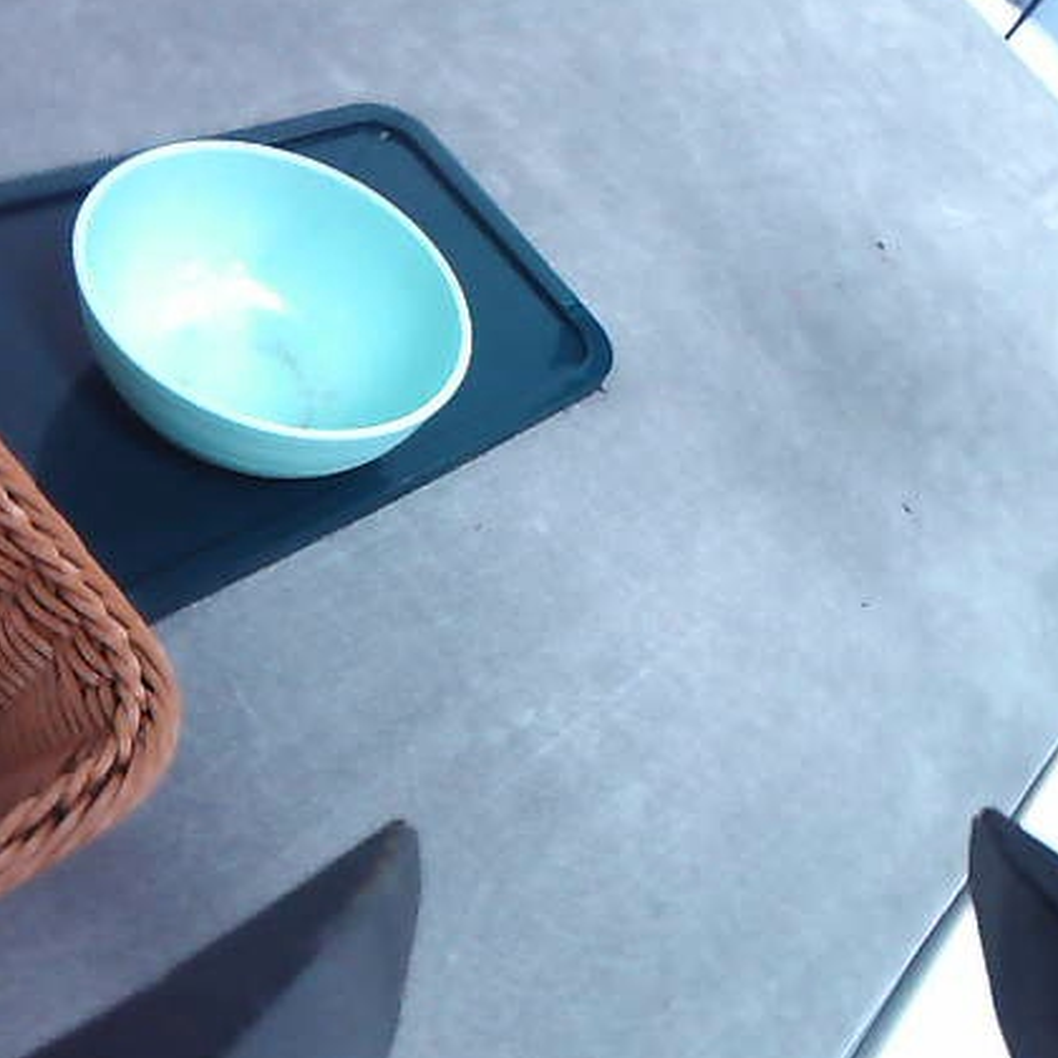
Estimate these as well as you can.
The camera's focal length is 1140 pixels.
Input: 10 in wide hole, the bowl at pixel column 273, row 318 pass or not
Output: yes
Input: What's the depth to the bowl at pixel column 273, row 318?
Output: 16.8 in
